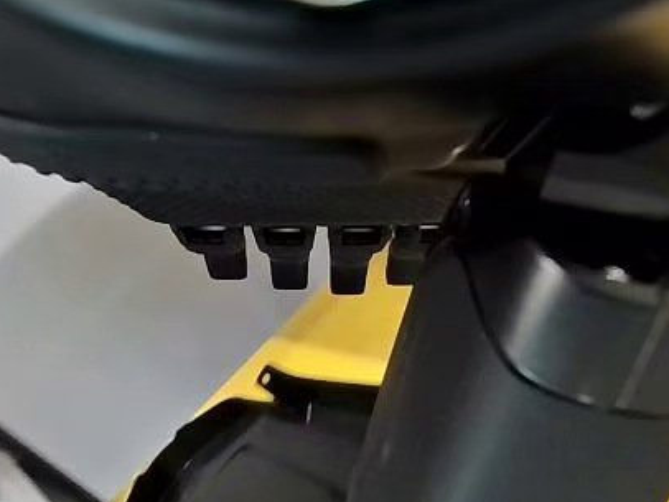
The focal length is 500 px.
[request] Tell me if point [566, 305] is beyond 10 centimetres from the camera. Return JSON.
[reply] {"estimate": false}
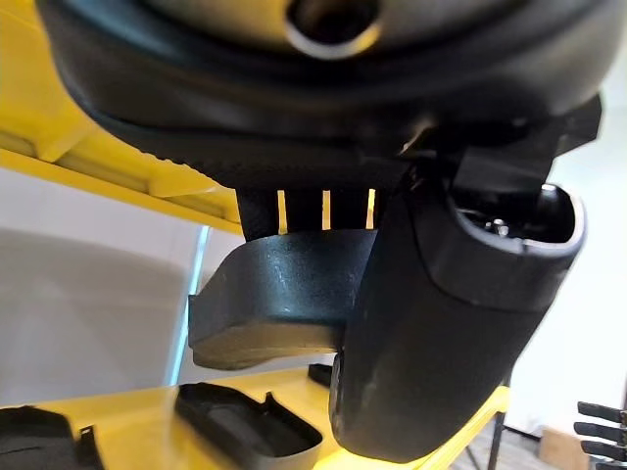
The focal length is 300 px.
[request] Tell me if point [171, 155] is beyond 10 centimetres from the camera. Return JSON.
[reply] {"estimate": false}
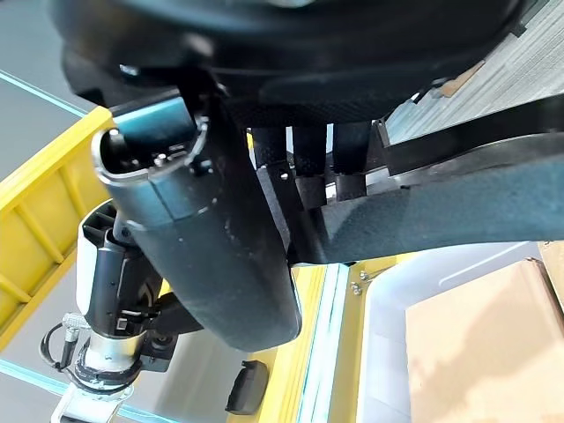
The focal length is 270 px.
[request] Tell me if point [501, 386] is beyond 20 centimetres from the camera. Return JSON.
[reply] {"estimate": true}
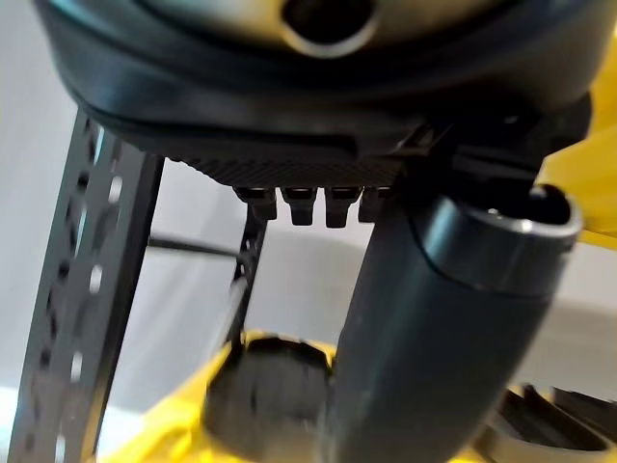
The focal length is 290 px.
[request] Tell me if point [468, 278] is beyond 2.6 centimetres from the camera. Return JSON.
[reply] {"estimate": true}
